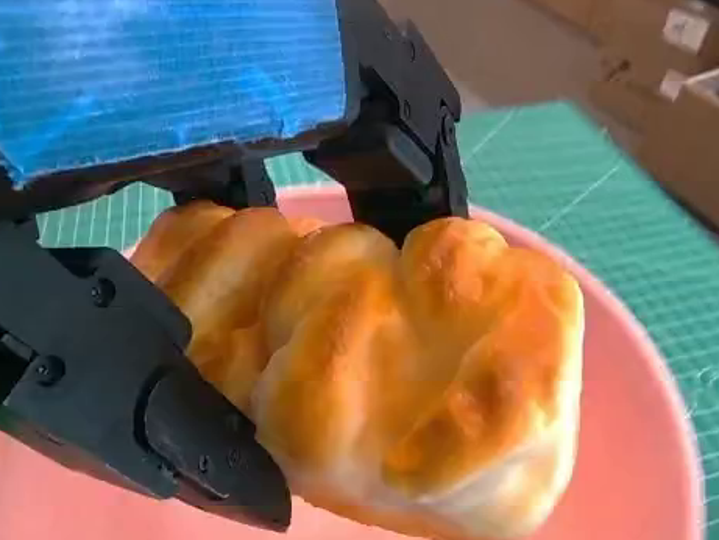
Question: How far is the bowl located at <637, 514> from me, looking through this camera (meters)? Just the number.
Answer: 0.179

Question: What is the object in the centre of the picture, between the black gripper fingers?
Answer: It is a piece of bread with a golden-brown top.

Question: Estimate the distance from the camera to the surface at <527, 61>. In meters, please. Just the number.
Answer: 1.986

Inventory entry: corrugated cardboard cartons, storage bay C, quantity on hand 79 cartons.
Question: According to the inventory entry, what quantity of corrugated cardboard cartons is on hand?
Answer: 79 cartons

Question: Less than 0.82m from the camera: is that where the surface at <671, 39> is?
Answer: No.

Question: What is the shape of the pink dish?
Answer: The pink dish is round.

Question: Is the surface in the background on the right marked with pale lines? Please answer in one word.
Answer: Yes

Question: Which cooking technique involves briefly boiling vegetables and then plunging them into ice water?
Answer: Blanching

